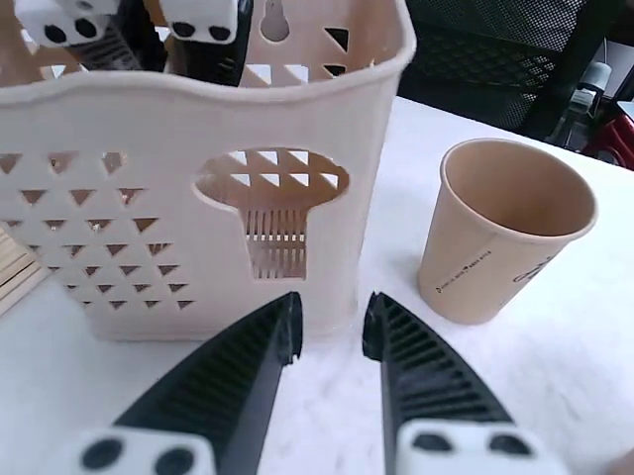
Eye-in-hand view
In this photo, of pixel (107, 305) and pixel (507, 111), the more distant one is pixel (507, 111).
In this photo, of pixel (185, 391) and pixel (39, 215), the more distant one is pixel (39, 215).
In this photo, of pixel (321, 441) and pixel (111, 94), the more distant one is pixel (321, 441).
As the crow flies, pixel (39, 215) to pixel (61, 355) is ten centimetres.
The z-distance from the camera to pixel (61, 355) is twenty-three centimetres.
